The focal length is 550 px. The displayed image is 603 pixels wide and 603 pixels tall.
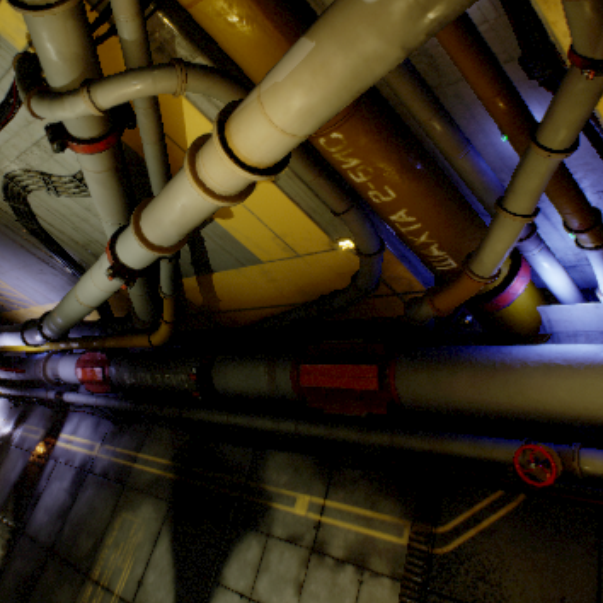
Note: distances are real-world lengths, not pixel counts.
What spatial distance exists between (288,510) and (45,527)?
20.7 ft

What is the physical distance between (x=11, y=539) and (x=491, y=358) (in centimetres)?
1087

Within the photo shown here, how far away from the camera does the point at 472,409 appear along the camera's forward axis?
6.40 m

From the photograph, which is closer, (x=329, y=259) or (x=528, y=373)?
(x=528, y=373)

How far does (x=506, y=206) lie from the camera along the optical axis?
471 centimetres

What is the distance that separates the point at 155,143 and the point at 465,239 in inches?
129

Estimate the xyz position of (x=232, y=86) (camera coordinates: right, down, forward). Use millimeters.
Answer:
(-608, -1898, 4531)

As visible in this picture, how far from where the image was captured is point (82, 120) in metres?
4.71

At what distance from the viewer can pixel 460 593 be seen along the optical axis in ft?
20.0

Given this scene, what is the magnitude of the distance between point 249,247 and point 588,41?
187 inches

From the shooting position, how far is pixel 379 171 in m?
5.01

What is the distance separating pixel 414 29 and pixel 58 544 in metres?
11.2

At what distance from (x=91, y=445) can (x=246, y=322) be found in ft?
16.2

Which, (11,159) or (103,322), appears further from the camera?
(103,322)

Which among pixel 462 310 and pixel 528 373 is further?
pixel 462 310

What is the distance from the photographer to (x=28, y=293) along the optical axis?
12391 mm

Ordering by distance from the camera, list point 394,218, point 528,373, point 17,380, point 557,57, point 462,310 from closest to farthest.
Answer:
point 557,57
point 394,218
point 528,373
point 462,310
point 17,380

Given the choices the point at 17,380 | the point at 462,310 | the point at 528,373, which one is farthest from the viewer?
the point at 17,380

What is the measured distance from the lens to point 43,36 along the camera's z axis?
12.6ft

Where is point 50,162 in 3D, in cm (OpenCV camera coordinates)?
(-347, -192, 689)

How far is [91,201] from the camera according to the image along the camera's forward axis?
752 cm

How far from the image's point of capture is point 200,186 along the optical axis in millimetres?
4188

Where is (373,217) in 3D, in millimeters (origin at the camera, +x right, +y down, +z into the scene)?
(777, -995, 6330)
